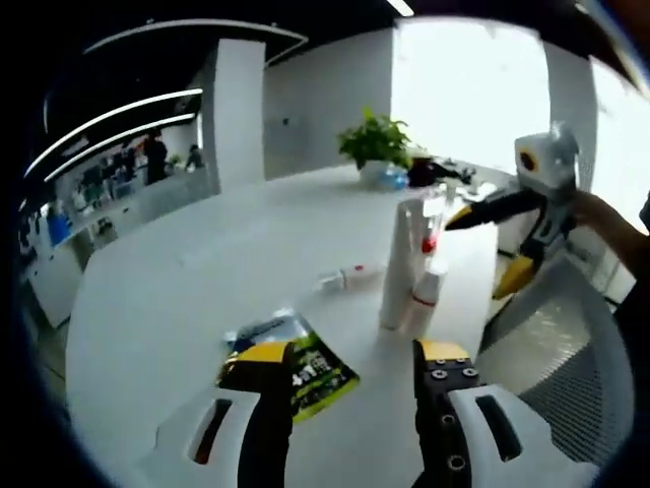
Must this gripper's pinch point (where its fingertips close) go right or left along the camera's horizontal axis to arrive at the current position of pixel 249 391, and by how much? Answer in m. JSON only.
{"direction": "left", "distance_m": 0.034}

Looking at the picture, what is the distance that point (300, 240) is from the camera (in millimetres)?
508

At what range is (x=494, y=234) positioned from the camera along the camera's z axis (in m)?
0.574

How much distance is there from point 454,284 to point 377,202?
480 millimetres

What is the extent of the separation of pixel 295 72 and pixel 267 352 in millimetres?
3392

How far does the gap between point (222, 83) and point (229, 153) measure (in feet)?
3.011

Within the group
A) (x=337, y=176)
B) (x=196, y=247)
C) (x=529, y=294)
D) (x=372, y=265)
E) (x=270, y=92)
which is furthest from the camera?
(x=270, y=92)

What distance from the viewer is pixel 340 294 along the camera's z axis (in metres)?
0.348

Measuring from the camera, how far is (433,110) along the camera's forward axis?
5.645 ft

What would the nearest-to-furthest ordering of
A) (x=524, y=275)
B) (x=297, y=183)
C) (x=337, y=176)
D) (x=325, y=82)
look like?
(x=524, y=275), (x=297, y=183), (x=337, y=176), (x=325, y=82)

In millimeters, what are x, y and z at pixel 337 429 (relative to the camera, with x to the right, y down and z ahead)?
(-9, 182, 162)

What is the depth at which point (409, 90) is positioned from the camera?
1.735m

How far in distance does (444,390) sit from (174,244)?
0.692 m

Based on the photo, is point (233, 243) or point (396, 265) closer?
point (396, 265)

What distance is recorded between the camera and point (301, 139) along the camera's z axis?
2699 mm

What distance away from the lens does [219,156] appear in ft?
6.865

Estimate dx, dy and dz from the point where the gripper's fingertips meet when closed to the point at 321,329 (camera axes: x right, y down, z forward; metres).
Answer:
(-0.032, 0.060, 0.158)

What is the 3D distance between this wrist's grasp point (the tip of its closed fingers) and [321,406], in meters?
0.134

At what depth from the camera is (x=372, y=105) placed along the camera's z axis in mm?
2020

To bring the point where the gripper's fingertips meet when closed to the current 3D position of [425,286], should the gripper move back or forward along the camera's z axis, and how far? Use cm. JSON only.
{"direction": "forward", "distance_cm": 8.6}

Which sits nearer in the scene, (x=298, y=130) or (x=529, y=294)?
(x=529, y=294)

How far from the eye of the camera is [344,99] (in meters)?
2.128

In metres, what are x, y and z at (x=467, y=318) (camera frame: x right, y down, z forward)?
(0.192, 0.109, 0.291)

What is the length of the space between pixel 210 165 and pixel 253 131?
701mm

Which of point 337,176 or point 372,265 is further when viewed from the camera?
point 337,176

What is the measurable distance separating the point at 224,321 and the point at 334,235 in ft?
1.086

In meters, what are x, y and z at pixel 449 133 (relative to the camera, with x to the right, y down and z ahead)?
(1.027, -1.160, 1.752)
